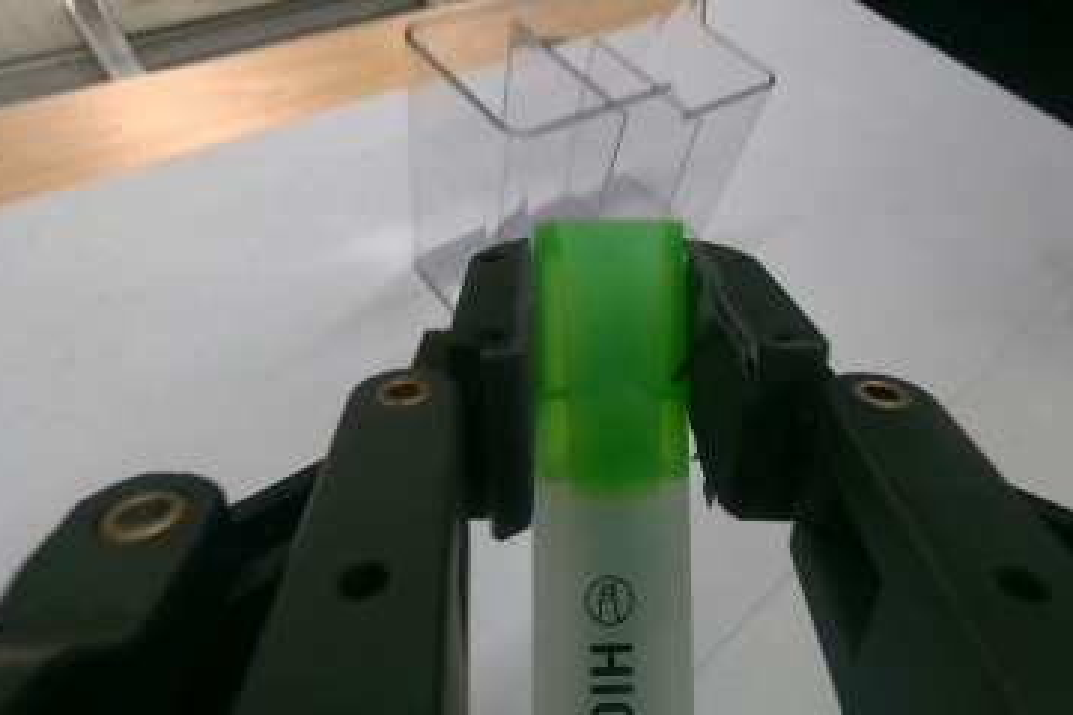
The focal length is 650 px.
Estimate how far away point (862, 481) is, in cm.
6.6
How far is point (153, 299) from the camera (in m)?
0.245
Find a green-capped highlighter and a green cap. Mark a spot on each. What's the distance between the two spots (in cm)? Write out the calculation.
Green-capped highlighter: pixel (612, 668), depth ~ 9.3 cm
Green cap: pixel (609, 263), depth ~ 9.8 cm
Difference across the image ~ 5.9 cm
Depth difference = 9.8 - 9.3 = 0.5 cm
Total distance = sqrt(difference across the image**2 + depth difference**2) = sqrt(5.9**2 + 0.5**2) = 5.9 cm
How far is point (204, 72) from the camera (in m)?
0.359
